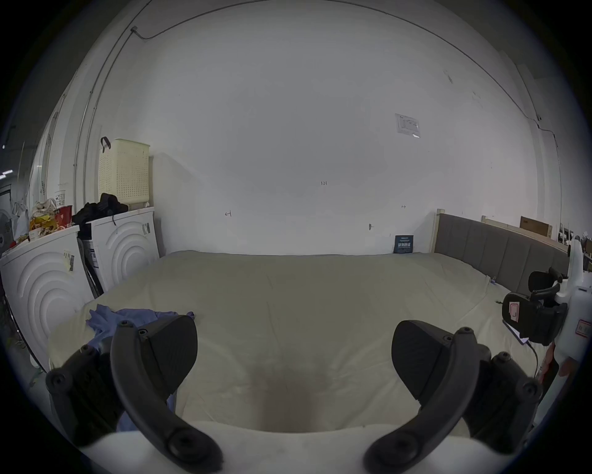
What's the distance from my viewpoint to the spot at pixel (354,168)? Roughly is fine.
That's 1.06 m.

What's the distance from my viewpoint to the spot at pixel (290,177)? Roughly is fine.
That's 1.08 m.

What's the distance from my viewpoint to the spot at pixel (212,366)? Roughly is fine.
That's 0.31 m.

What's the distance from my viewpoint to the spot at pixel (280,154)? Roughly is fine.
That's 1.04 m.

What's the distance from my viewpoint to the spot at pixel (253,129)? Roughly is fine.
That's 1.00 m.

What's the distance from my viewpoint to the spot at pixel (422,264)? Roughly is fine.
That's 0.87 m.

